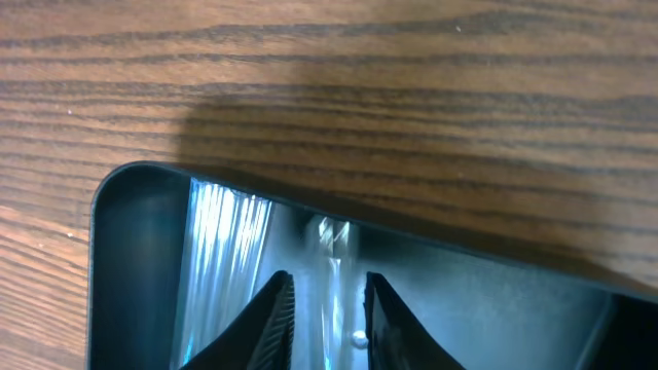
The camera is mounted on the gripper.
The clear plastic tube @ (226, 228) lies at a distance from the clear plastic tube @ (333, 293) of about 5.2 cm.
